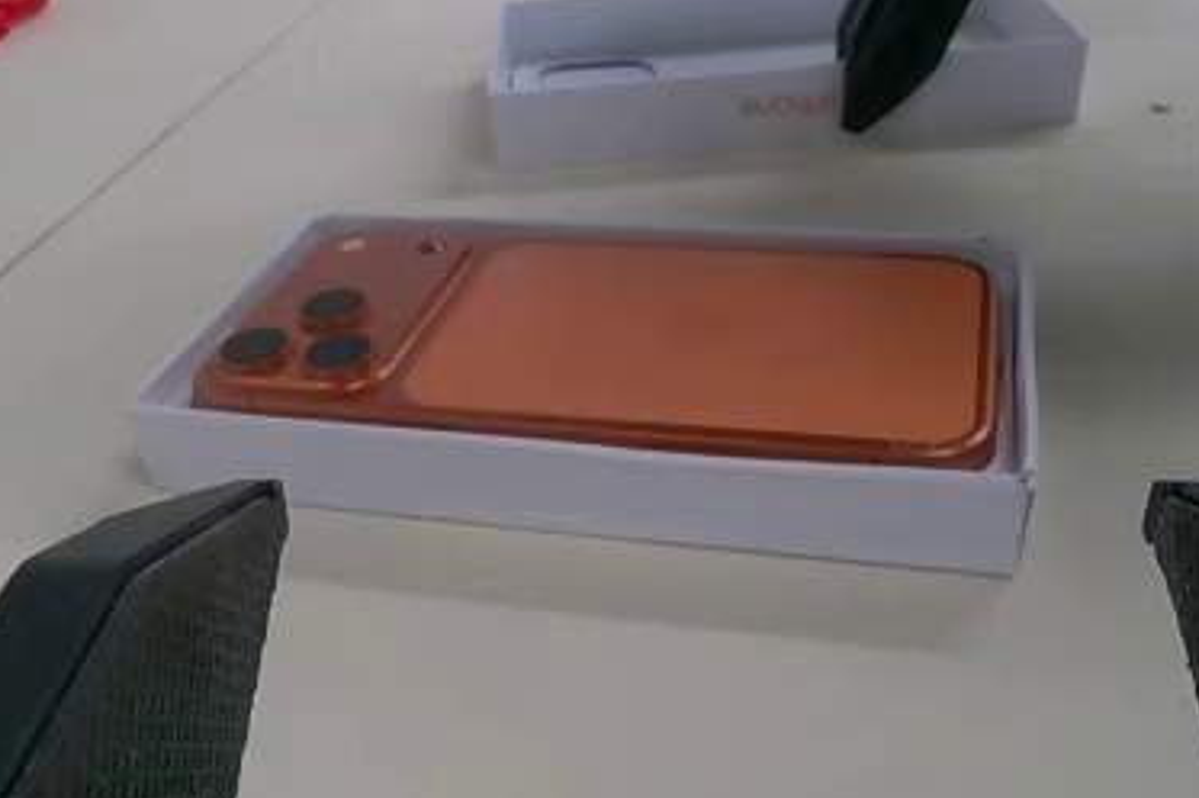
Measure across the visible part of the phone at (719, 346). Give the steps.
Real span ≈ 15.6 cm
Endpoints: (246, 315), (1000, 365)
Span in pixels = √((1000 − 246)² + (365 − 315)²) = 756 px
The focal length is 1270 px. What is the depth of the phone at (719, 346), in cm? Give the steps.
Distance from the camera = focal length × real span ÷ span in pixels = 1270 × 15.6 ÷ 756 = 26.2 cm
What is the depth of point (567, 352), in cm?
25.5
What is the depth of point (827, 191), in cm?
35.4
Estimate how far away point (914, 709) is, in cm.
19.5
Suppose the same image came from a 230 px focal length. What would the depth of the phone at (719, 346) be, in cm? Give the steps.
Distance from the camera = focal length × real span ÷ span in pixels = 230 × 15.6 ÷ 756 = 4.7 cm
